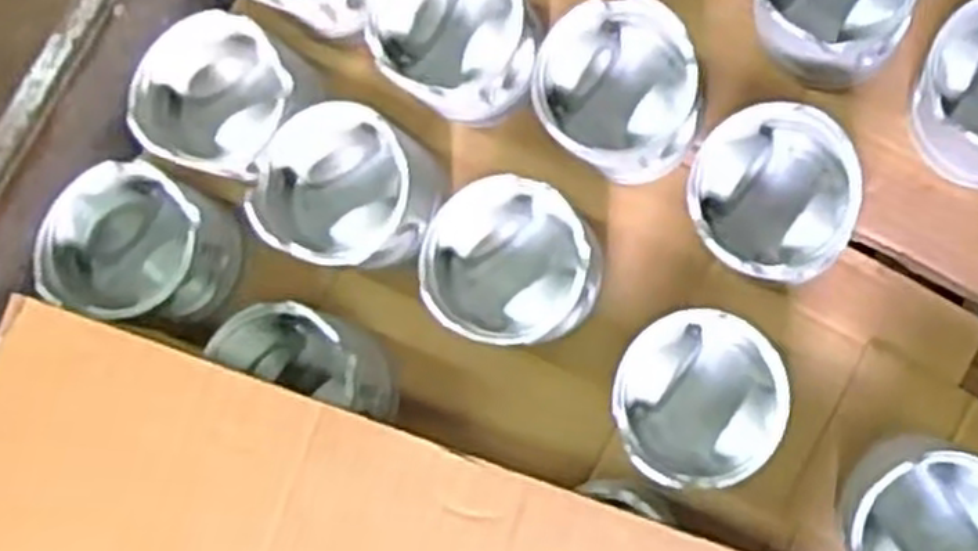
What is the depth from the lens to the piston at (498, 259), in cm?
60.4
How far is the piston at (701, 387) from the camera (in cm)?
58.1
